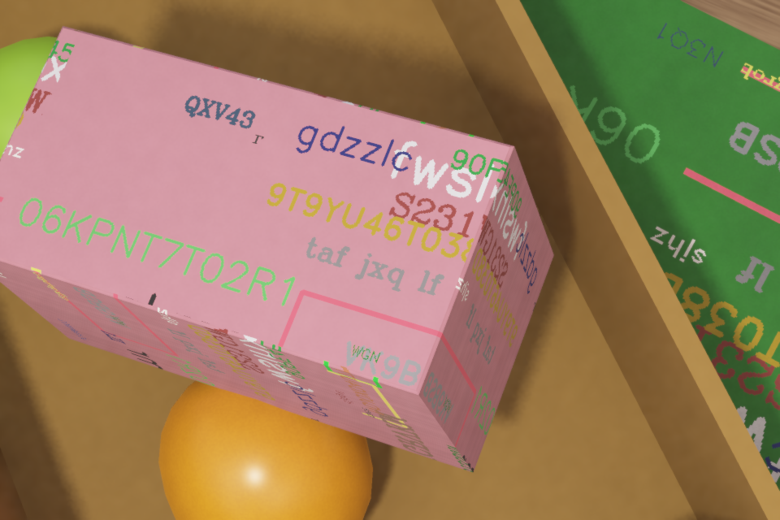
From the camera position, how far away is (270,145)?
433 mm

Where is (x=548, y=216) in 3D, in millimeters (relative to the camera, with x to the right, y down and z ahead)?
(51, -14, 564)

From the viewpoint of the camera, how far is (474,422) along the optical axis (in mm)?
456

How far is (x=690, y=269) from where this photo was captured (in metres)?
0.569

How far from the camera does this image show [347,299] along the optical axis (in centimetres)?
41.4

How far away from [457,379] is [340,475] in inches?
2.91

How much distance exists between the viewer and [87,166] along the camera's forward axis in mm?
442

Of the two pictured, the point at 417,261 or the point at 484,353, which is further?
the point at 484,353

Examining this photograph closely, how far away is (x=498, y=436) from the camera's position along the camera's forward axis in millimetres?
548

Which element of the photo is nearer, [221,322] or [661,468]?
[221,322]

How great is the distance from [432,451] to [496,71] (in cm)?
14.3

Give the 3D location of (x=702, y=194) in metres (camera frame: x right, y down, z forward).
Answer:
(0.103, -0.021, 0.578)

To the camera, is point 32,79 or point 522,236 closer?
point 522,236

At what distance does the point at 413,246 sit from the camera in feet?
1.362

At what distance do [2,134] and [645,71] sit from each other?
215 millimetres

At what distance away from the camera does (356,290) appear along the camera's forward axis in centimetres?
41.4

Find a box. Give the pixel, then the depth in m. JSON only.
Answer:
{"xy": [273, 242], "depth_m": 0.424}

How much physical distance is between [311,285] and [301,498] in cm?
8.9
